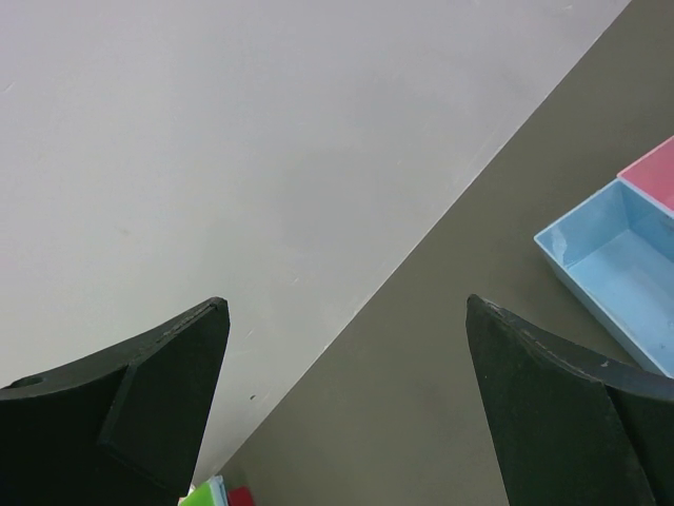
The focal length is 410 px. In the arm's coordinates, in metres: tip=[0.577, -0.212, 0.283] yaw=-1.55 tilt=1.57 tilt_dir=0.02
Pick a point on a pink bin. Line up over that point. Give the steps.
Pink bin: pixel (651, 173)
Where the gripper would land: (534, 458)
Offset right in the image: about 0.152 m
Offset up in the image: about 0.167 m
Image right, in the arm's axes = (cos(yaw), sin(yaw)) = (cos(-1.55), sin(-1.55)) = (0.021, -1.000)
Image up, in the arm's axes = (-sin(yaw), cos(yaw)) = (1.000, 0.021)
Move = offset right * image right + offset up * image up = 0.152 * (0.021, -1.000) + 0.167 * (1.000, 0.021) = (0.170, -0.148) m
Goal = tip + move = (0.577, -0.212) + (0.170, -0.148) = (0.747, -0.360) m
Length of the move = sqrt(0.170^2 + (-0.148)^2) = 0.225 m
Lined up before moving (within 0.02 m)? 0.225 >= 0.02, so no
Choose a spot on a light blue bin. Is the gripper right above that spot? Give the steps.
Light blue bin: pixel (609, 248)
Where the gripper would land: (534, 458)
Offset right in the image: about 0.108 m
Offset up in the image: about 0.150 m
Image right, in the arm's axes = (cos(yaw), sin(yaw)) = (cos(-1.55), sin(-1.55)) = (0.021, -1.000)
Image up, in the arm's axes = (-sin(yaw), cos(yaw)) = (1.000, 0.021)
Move = offset right * image right + offset up * image up = 0.108 * (0.021, -1.000) + 0.150 * (1.000, 0.021) = (0.152, -0.105) m
Goal = tip + move = (0.577, -0.212) + (0.152, -0.105) = (0.729, -0.317) m
Length of the move = sqrt(0.152^2 + (-0.105)^2) = 0.185 m
Lined up (within 0.02 m)? 0.185 >= 0.02, so no
